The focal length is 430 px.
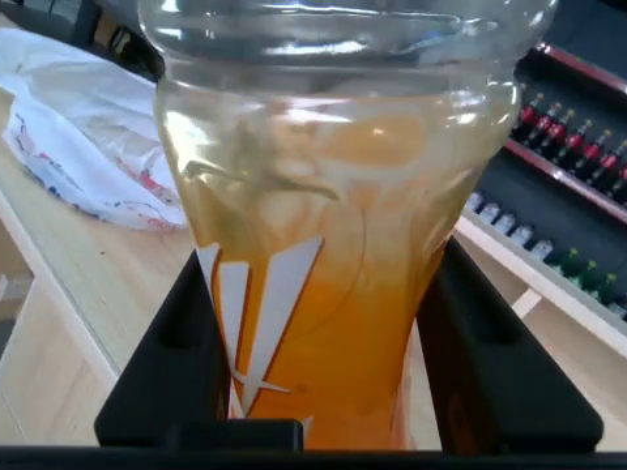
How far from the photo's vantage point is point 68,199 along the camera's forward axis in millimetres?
399

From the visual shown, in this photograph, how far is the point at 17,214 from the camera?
35.8 centimetres

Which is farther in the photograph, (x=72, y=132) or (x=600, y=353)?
(x=72, y=132)

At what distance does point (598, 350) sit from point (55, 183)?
46.2 centimetres

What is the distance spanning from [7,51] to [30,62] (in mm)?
24

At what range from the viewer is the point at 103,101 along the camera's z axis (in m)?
0.507

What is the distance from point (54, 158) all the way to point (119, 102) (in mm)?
135

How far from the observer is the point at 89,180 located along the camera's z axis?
405 mm

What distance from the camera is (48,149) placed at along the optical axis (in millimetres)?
412

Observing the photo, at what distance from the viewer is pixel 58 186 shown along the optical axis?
15.77 inches

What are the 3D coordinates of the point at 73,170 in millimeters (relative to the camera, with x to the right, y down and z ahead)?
(-236, -64, 406)

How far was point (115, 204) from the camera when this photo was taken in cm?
40.9

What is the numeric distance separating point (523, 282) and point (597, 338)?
0.170ft

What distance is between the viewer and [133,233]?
1.385 feet

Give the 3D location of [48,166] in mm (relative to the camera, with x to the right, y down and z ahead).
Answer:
(-260, -67, 405)

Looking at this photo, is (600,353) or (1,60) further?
(1,60)

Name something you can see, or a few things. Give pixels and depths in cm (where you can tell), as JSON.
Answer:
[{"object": "bag", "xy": [85, 137], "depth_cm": 42.8}, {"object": "jar", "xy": [320, 248]}]
